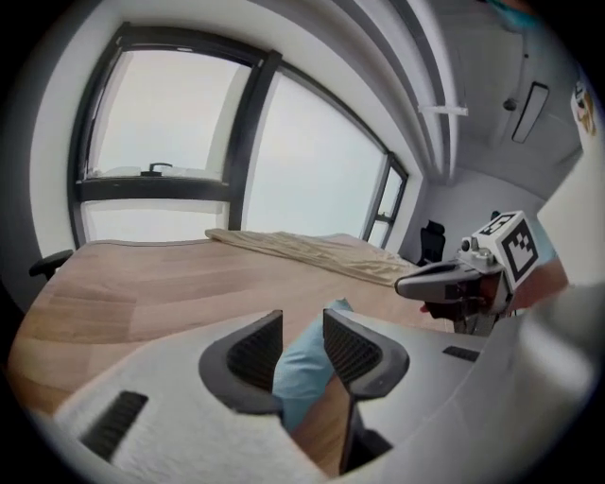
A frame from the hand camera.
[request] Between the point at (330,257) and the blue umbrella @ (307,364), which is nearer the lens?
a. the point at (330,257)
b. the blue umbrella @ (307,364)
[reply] b. the blue umbrella @ (307,364)
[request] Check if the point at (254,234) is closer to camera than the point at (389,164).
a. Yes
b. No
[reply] a. Yes
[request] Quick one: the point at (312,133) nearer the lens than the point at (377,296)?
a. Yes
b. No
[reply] b. No
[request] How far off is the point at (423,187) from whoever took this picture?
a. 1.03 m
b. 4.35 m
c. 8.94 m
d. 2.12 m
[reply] d. 2.12 m
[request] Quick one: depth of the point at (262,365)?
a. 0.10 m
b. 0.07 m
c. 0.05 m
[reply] b. 0.07 m
